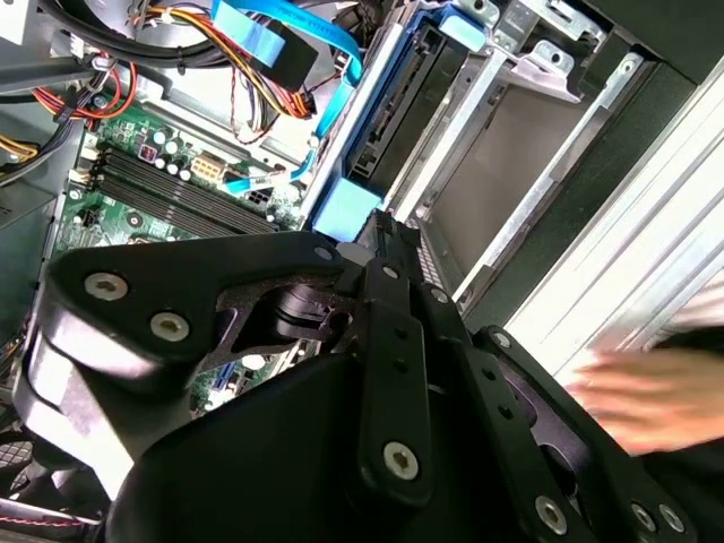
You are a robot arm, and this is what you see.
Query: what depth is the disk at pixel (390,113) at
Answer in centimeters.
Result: 18.1 centimeters.
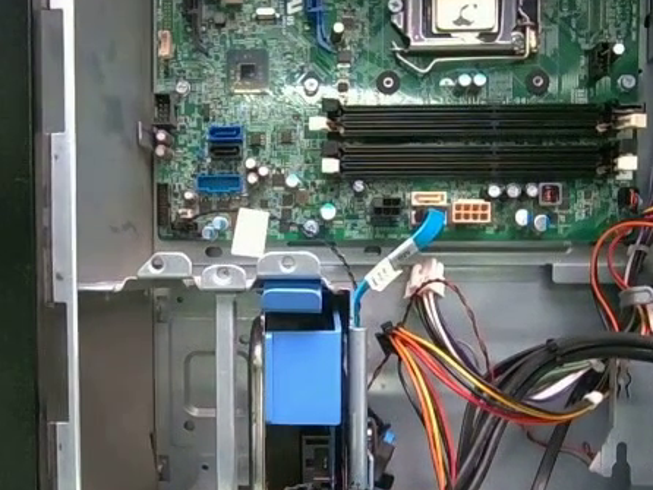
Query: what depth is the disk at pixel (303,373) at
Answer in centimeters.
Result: 15.8 centimeters.
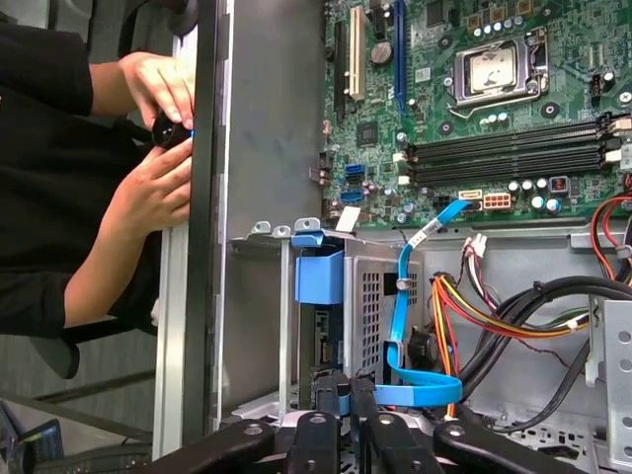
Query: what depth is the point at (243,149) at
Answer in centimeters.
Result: 30.2 centimeters.
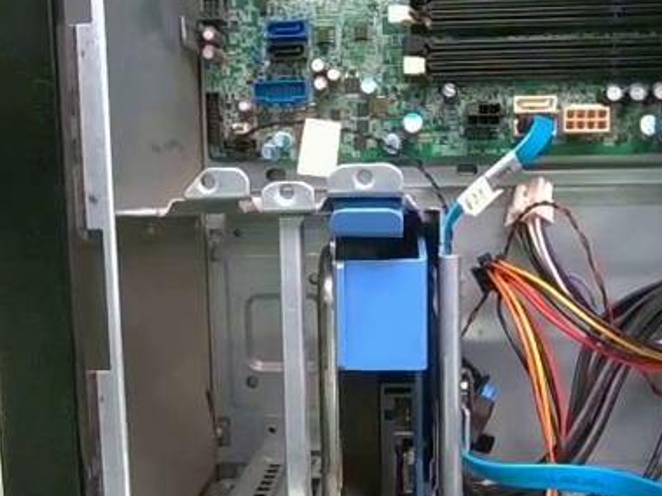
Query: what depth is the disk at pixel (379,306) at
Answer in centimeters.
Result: 16.1 centimeters.
